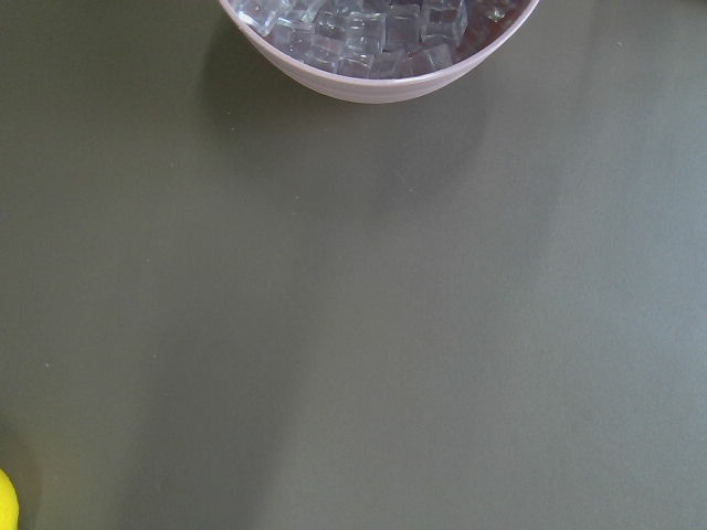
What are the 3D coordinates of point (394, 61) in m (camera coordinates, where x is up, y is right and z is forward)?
(0.120, 0.024, 0.302)

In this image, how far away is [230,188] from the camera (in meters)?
0.353

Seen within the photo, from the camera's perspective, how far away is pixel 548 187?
1.173 feet

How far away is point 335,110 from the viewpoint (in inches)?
14.20

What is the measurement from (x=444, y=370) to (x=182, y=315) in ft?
0.588

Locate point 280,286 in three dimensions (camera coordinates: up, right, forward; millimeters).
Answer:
(-16, -51, 346)

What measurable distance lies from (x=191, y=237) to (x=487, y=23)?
23.5 centimetres

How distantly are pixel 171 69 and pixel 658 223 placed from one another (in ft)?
1.178

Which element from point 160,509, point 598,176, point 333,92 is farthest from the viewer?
point 598,176

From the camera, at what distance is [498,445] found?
338 mm

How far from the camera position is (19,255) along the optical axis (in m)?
0.344

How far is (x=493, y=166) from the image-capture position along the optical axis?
358mm

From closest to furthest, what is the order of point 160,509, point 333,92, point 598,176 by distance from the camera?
point 333,92
point 160,509
point 598,176

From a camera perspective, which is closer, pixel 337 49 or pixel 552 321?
pixel 337 49

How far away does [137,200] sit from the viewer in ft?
1.148

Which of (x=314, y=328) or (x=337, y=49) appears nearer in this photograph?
(x=337, y=49)

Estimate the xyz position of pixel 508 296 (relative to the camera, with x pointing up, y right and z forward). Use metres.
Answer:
(-0.023, 0.105, 0.348)

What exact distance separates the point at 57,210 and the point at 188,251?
9.4 centimetres

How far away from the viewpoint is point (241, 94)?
0.360m

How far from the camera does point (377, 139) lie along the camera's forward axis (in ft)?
1.177

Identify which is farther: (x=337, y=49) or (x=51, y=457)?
(x=51, y=457)

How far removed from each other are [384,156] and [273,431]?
0.201m

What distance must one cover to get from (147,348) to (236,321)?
61 mm
